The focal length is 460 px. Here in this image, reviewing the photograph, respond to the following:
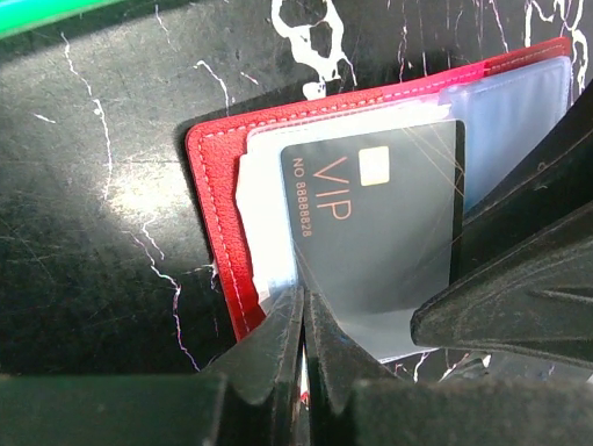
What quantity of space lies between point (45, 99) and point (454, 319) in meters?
0.12

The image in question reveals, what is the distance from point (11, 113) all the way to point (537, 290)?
137 mm

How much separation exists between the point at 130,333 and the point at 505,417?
4.36 inches

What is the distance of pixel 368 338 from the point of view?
6.26 inches

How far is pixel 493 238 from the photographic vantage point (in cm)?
14.6

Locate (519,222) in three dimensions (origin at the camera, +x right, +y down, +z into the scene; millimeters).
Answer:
(72, 0, 144)

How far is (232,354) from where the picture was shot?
0.09 m

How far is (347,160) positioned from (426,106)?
0.093 feet

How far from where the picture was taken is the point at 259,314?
14.2 centimetres

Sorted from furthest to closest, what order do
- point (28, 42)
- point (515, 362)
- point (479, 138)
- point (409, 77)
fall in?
point (515, 362) > point (409, 77) > point (479, 138) > point (28, 42)

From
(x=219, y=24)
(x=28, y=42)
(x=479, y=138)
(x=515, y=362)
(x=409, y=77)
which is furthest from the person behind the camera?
(x=515, y=362)

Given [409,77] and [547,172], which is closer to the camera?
[547,172]

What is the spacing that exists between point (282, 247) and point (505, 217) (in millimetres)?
71

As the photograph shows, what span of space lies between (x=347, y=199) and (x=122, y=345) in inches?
2.94

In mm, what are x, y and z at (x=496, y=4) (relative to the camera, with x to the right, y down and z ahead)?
(84, -92, 191)

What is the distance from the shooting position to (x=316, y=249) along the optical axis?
139 mm

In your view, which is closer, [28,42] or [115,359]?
[28,42]

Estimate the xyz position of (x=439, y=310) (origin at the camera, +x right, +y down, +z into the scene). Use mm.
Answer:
(41, 25, 128)

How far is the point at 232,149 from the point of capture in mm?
123

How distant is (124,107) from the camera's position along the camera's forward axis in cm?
11.1

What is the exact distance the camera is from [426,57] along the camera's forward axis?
0.17m

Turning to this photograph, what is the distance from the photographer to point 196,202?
0.417ft

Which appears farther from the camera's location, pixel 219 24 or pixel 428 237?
pixel 428 237
